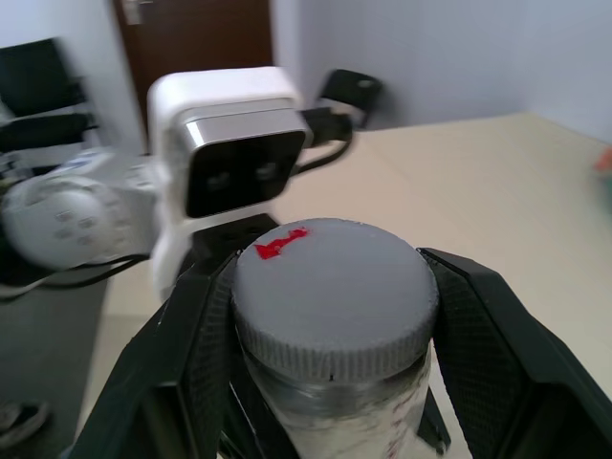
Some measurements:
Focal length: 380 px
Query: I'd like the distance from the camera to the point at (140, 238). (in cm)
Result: 21.7 centimetres.
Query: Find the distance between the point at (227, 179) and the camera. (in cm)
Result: 12.9 centimetres.
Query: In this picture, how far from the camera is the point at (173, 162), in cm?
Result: 12.5 centimetres.
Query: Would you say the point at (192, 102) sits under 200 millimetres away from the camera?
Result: Yes.
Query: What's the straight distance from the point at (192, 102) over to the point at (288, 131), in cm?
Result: 3.0 centimetres.
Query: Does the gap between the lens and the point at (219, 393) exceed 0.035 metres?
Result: Yes.
